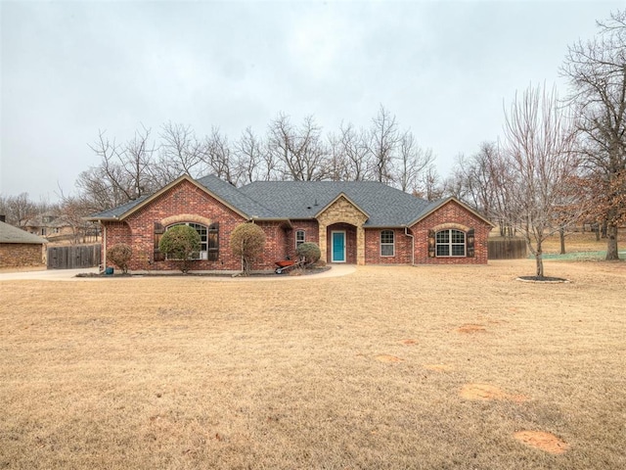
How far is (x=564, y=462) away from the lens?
2676 millimetres

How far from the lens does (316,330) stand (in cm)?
689

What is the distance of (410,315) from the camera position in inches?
319

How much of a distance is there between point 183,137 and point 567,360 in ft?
123

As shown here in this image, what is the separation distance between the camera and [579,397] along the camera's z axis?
380 cm

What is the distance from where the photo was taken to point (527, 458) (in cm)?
273

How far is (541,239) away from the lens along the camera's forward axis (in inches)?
586

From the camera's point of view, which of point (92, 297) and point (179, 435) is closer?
point (179, 435)

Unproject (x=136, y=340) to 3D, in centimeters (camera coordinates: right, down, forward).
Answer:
(-302, 180, 627)

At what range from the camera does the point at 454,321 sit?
756 cm

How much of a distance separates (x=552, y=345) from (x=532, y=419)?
9.91 feet

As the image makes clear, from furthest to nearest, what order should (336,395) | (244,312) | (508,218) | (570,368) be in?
(508,218) > (244,312) > (570,368) > (336,395)

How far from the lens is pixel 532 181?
14.8 meters

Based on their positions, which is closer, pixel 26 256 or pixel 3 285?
pixel 3 285

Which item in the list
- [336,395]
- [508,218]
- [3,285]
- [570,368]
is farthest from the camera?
[508,218]

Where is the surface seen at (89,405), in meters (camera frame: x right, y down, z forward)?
(-2.23, 1.71, 3.66)

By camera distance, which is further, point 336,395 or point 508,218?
point 508,218

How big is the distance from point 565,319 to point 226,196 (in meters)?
15.7

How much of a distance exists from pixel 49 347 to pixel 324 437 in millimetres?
5134

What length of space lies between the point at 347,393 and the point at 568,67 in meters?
28.1

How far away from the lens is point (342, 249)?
79.1ft

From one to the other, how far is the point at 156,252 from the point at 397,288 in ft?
38.2

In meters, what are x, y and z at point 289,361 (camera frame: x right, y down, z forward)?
(-0.33, 1.74, 5.02)
